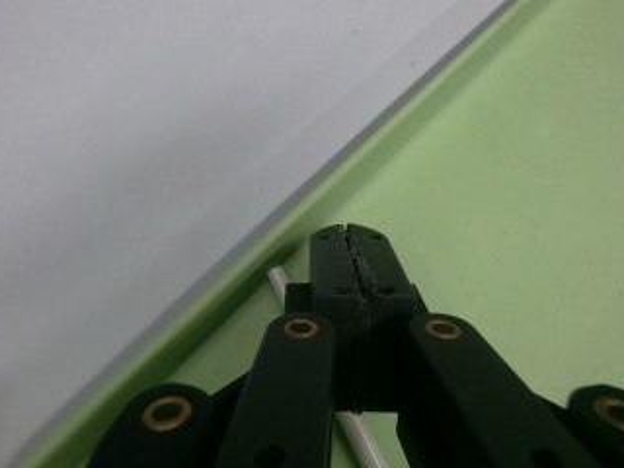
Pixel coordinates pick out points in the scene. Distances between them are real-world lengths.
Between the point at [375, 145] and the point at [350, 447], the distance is 82 millimeters.
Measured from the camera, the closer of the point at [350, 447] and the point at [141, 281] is the point at [350, 447].
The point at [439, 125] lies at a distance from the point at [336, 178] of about 45 millimeters.
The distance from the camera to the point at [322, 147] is 135 millimeters.
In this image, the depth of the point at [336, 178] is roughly 122 millimeters.
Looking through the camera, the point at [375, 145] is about 128 millimeters away.
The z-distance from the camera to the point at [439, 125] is 141 millimeters.
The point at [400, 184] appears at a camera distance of 131 millimeters.
